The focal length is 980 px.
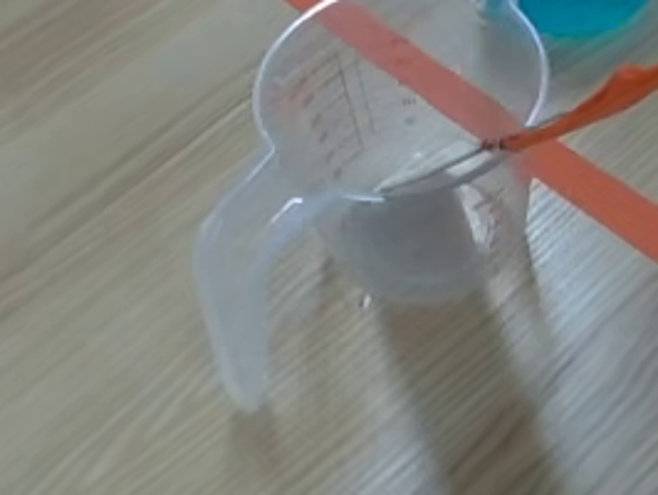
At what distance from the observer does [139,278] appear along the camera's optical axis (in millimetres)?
383

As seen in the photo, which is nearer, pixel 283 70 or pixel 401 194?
pixel 401 194

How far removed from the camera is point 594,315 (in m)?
0.346

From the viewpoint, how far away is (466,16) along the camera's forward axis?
1.086ft

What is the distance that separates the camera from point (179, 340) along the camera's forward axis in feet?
1.196

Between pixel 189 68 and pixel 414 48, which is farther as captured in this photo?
pixel 189 68

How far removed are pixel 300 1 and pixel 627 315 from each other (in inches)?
8.45

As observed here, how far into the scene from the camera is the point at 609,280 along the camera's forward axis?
1.155ft

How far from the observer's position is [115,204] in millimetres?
405

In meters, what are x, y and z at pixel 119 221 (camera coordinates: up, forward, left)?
(0.011, 0.400, 0.087)

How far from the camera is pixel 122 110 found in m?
0.436

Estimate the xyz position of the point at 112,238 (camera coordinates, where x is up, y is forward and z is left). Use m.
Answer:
(0.004, 0.395, 0.089)

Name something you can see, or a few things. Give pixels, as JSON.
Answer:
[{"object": "strip cup", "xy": [411, 164]}]

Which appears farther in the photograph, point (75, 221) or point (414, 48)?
point (75, 221)

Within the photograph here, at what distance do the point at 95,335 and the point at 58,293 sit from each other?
0.027m

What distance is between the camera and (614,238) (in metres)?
0.360

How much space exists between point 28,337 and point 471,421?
170mm

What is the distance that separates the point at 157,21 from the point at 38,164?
9.6 cm
